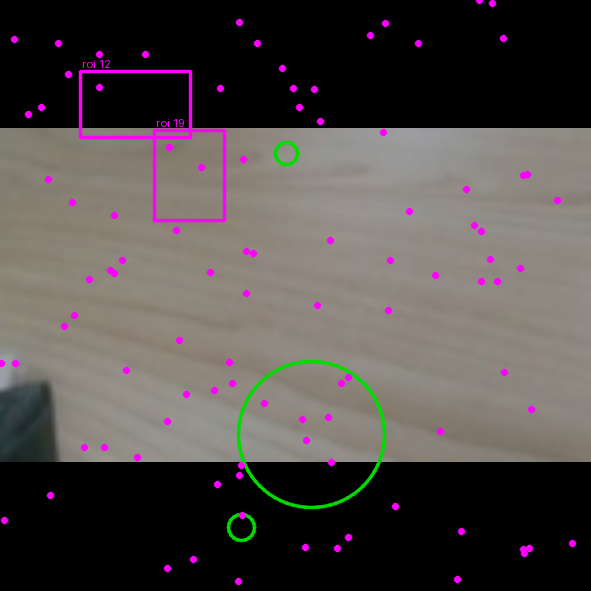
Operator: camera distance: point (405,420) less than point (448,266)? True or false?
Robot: true
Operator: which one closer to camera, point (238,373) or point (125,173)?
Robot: point (238,373)
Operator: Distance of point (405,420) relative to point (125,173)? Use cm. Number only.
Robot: 18.9
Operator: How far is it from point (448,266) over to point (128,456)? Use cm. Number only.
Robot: 11.5
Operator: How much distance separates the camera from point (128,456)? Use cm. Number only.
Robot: 19.6
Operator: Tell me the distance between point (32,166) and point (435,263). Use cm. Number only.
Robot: 20.6
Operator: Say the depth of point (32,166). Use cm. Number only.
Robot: 34.6
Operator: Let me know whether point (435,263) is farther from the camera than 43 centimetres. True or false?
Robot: false
